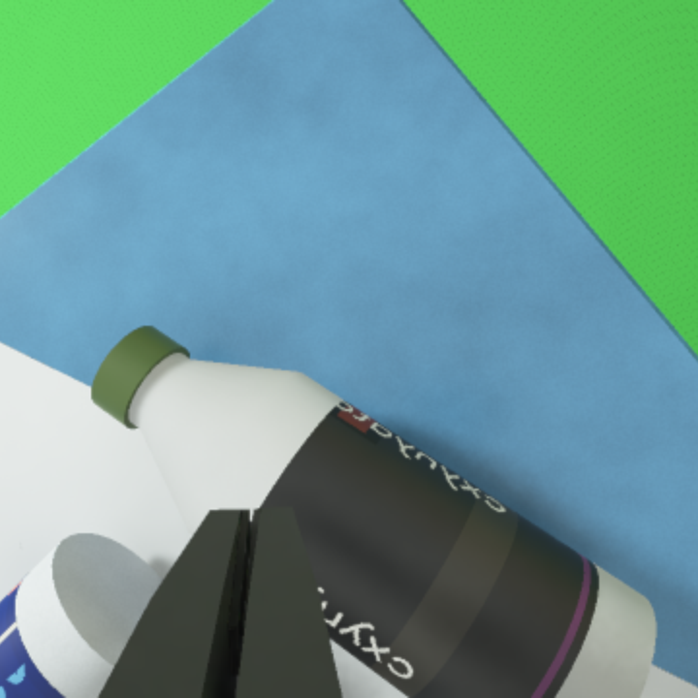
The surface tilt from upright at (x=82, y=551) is 0 deg.
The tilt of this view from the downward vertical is 10 deg.
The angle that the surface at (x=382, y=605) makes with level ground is 12 deg.
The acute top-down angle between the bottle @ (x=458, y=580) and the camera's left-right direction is 33 deg.
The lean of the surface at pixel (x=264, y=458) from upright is 76 deg.
